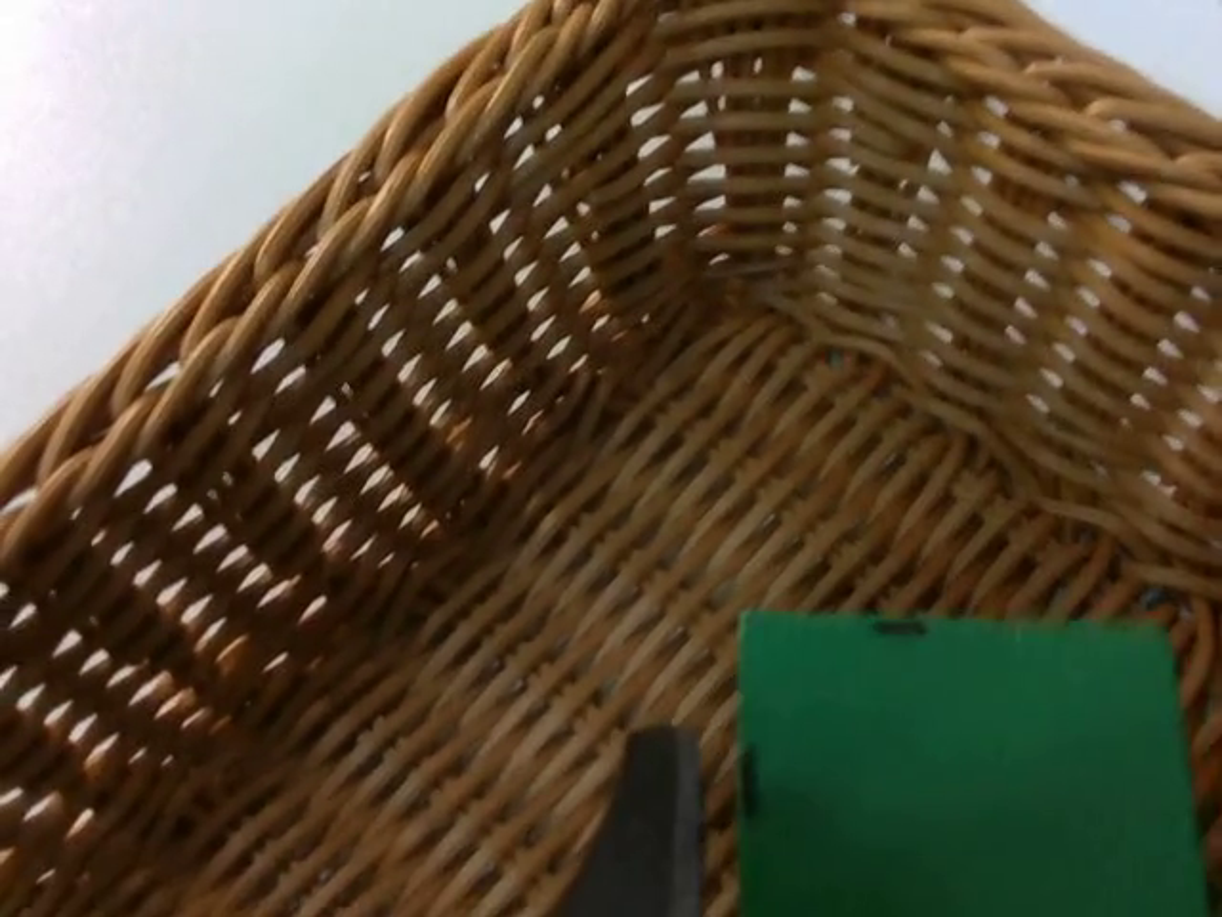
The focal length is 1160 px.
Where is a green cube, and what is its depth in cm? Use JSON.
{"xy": [953, 763], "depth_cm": 13.0}
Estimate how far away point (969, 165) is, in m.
0.177
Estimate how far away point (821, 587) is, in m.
0.192
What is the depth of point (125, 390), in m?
0.160
